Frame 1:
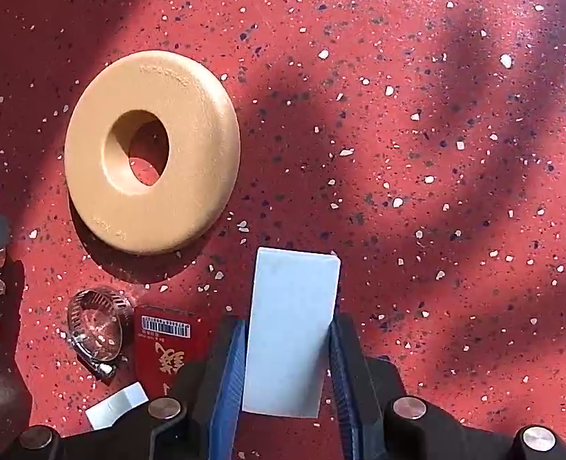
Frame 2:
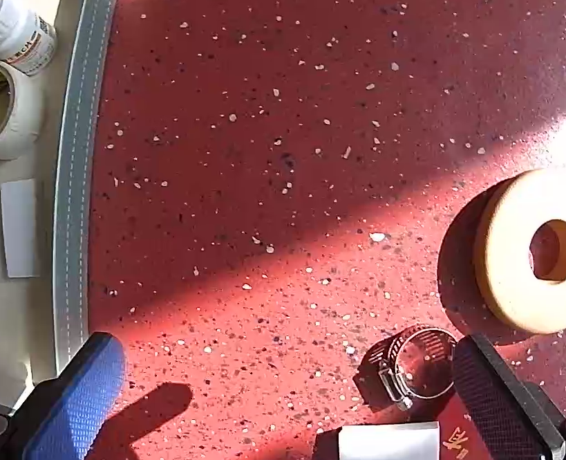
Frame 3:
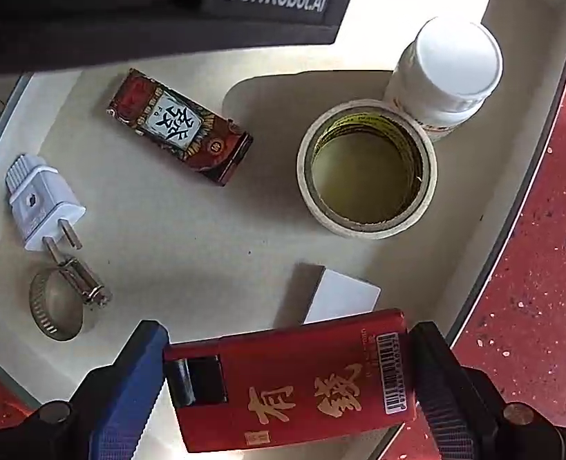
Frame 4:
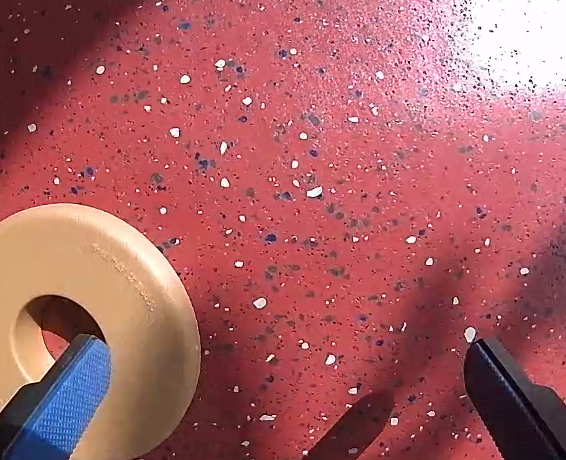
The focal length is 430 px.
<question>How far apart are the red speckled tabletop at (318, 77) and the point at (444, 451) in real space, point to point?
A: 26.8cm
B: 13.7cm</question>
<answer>B</answer>
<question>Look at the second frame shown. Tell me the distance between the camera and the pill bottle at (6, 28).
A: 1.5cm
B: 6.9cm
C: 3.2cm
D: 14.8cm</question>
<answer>D</answer>
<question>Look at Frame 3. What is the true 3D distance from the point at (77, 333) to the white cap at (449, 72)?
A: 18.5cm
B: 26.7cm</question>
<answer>A</answer>
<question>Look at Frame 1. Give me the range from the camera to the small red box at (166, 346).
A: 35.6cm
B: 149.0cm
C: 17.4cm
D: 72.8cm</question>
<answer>C</answer>
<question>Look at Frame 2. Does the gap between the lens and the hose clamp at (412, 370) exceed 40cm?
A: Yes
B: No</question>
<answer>B</answer>
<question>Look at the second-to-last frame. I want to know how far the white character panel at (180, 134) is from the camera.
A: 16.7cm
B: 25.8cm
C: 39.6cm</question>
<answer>A</answer>
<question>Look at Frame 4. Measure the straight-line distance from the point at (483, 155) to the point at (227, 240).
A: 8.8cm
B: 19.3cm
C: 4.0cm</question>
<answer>A</answer>
